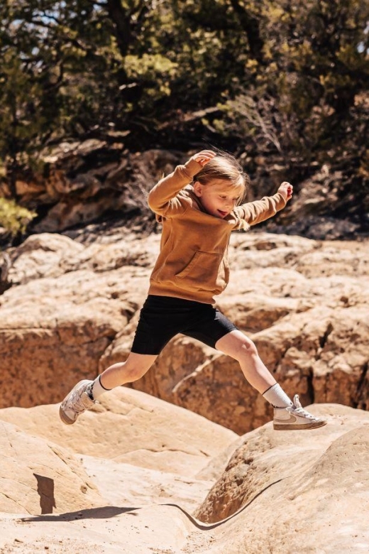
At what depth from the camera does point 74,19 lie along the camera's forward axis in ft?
54.0

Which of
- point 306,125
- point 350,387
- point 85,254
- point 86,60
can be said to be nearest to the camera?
point 350,387

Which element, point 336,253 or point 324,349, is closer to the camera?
point 324,349

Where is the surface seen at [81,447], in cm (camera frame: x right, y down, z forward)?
(-74, 123, 580)

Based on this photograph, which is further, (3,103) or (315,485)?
(3,103)

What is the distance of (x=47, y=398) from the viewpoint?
25.5 feet

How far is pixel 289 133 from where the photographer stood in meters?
13.6

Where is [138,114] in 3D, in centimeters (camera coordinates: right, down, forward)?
(-95, -336, 1655)

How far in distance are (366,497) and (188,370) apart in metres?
4.24

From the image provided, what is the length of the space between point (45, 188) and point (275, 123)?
5.30 metres

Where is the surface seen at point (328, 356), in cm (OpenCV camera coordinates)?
(121, 67, 673)

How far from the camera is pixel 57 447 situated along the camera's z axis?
14.9 ft

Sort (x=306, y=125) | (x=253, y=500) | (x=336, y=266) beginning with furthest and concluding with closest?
(x=306, y=125) → (x=336, y=266) → (x=253, y=500)

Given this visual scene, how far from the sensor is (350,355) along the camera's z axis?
6.68m

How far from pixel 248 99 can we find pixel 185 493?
10352 mm

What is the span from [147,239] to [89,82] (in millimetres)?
7397

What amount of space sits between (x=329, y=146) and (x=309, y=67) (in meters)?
1.47

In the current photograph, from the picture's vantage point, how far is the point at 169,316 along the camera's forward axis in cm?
423

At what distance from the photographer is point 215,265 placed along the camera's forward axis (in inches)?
167

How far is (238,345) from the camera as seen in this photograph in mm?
4191

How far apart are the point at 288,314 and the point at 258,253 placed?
5.65 feet

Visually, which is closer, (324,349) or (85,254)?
(324,349)

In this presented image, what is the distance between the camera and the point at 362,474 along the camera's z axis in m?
3.15
